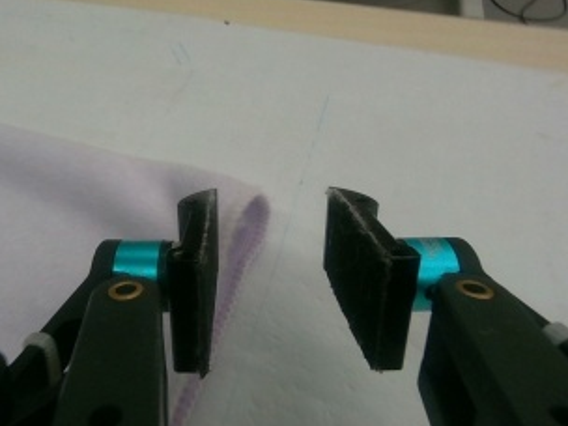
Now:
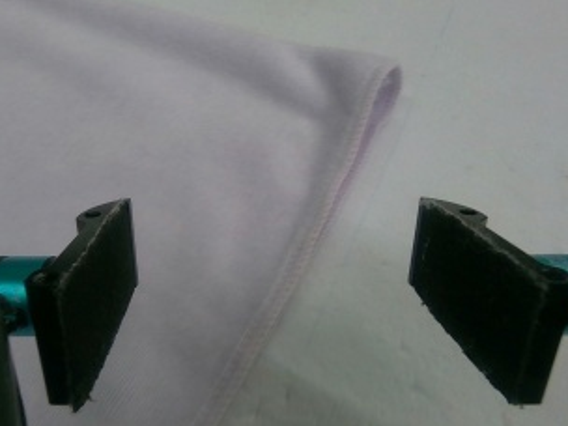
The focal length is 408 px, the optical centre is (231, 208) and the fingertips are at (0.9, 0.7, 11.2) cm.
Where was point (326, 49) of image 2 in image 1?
[180, 168]
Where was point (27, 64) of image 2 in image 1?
out of view
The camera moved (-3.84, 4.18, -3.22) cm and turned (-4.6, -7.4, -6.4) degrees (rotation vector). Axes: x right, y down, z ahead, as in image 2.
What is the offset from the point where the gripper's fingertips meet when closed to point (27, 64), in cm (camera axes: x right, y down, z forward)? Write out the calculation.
Match in image 1: out of view, so can't triangulate
Depth ≈ 22.4 cm
Right of the camera = (x - centre x) * depth / focal length = (27 - 231) * 22.4 / 408 = -11.2 cm
Down from the camera = (y - centre y) * depth / focal length = (64 - 208) * 22.4 / 408 = -7.9 cm
Offset = (right, down, depth) - fingertips = (-11.2, -7.9, 22.4) - (0.9, 0.7, 11.2) = (-12.1, -8.6, 11.2) cm
If I closed now, would that point be between the fingertips? no
